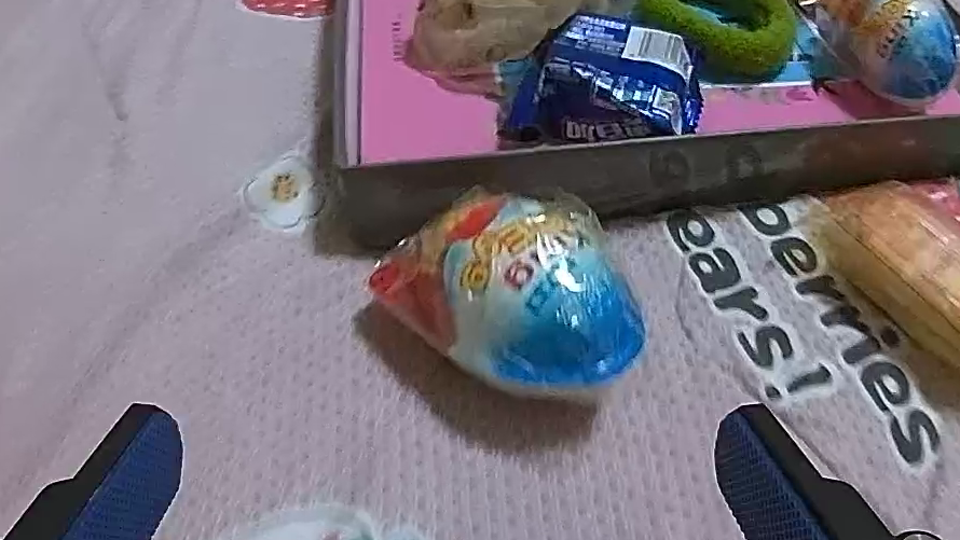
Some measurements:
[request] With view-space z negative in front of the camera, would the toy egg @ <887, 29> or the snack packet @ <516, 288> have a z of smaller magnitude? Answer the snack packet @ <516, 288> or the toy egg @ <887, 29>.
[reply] the snack packet
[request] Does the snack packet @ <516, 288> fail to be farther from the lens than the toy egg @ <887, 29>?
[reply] yes
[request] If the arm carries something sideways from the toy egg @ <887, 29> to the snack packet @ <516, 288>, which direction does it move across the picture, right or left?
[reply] left
